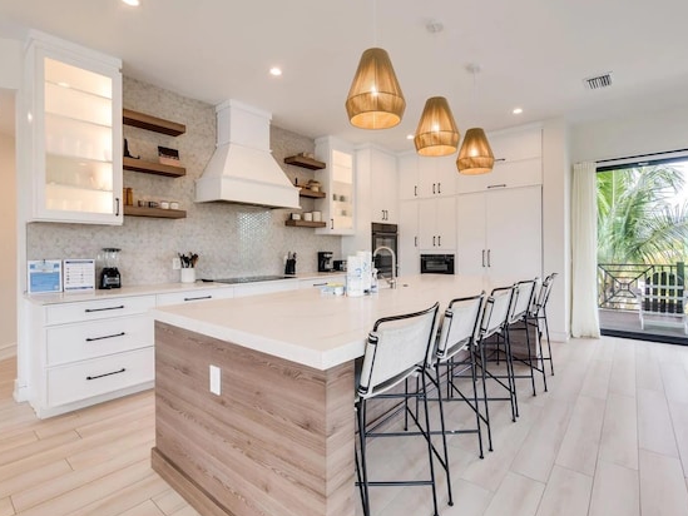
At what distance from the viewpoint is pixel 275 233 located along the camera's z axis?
4.82 meters

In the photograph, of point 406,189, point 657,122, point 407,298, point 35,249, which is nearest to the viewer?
point 407,298

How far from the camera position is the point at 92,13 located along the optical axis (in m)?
2.52

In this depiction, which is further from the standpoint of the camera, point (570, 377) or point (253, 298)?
point (570, 377)

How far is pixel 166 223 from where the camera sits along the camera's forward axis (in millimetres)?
3774

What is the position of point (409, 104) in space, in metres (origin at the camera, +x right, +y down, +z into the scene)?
(0.73, -1.69, 3.96)

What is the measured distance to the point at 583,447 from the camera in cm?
207

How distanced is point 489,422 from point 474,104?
3.25m

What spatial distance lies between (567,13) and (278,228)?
3667 mm

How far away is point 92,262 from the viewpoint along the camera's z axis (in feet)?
10.3

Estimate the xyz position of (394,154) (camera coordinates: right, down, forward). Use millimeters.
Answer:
(830, -1689, 5888)

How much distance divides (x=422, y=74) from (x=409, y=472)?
3148 millimetres

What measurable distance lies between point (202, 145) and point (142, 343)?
7.06 feet

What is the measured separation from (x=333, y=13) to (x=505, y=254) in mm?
3550

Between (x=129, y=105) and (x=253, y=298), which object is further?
(x=129, y=105)

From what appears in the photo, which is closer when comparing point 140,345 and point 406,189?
point 140,345

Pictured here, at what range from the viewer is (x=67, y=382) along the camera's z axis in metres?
2.70

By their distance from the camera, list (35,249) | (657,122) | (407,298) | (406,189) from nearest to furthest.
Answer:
1. (407,298)
2. (35,249)
3. (657,122)
4. (406,189)

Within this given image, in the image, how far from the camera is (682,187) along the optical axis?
4.15m

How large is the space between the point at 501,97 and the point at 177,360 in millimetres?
3810

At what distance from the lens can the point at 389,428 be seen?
233cm

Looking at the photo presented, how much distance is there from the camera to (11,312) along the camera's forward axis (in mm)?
4279

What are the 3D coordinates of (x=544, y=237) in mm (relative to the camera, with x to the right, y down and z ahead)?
(2512, -260, 4412)
